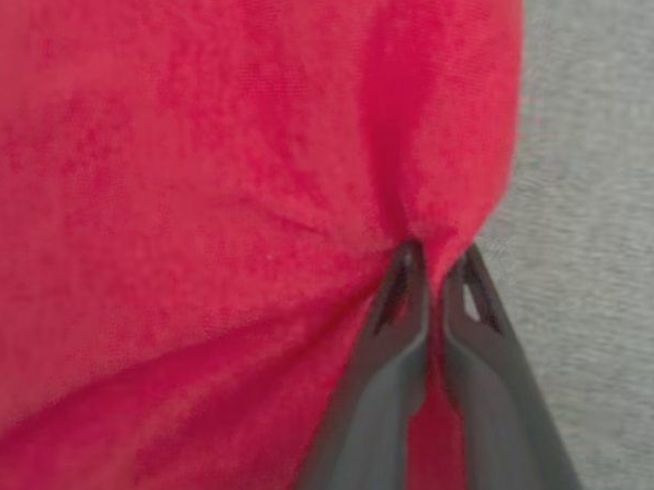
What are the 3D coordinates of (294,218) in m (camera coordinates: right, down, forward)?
(-0.007, -0.006, 0.124)

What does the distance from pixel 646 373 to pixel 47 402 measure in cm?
13.9

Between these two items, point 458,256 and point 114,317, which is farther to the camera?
point 114,317

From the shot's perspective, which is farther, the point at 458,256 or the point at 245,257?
the point at 245,257

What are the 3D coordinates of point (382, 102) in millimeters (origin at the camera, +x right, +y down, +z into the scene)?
(12, -32, 117)

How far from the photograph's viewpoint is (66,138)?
126mm

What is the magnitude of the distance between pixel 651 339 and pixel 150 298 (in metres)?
0.119

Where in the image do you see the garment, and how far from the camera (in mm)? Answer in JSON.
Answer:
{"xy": [45, 201], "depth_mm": 127}

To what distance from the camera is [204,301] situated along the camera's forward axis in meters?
0.123

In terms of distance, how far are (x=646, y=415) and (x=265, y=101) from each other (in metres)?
0.120

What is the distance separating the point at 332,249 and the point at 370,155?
0.023 meters

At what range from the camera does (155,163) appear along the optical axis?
12.6cm

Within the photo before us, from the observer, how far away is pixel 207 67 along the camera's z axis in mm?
125

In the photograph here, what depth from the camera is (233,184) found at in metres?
0.125

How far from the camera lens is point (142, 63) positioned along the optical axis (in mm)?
126

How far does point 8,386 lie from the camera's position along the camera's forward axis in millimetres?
127

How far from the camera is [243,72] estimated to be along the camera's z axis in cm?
12.5
